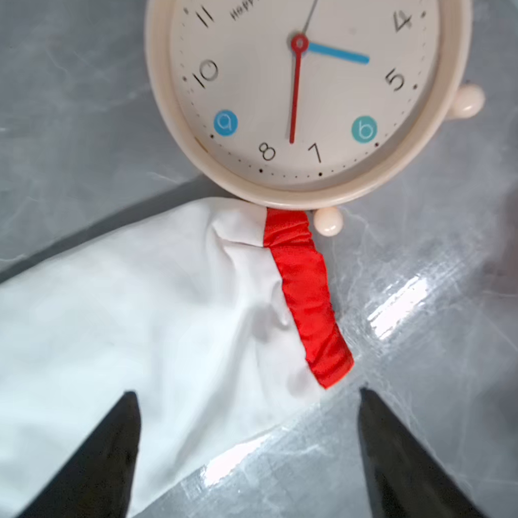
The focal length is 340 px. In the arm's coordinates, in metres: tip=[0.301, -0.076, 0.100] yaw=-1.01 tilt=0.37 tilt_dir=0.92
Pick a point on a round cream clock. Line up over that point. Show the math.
Round cream clock: at (305, 63)
Spot straight below the gripper: (256, 302)
Gap right in the image: about 0.020 m
Gap up in the image: about 0.104 m
Image right, in the arm's axes = (cos(yaw), sin(yaw)) = (cos(-1.01), sin(-1.01)) = (0.532, -0.847)
Image up, in the arm's axes = (-sin(yaw), cos(yaw)) = (0.847, 0.532)
Move = gap right * image right + gap up * image up = 0.020 * (0.532, -0.847) + 0.104 * (0.847, 0.532) = (0.099, 0.038) m
New position = tip + move = (0.301, -0.076) + (0.099, 0.038) = (0.400, -0.038) m
Distance to move = sqrt(0.099^2 + 0.038^2) = 0.106 m
Already lined up (within 0.02 m)? 0.106 >= 0.02, so no
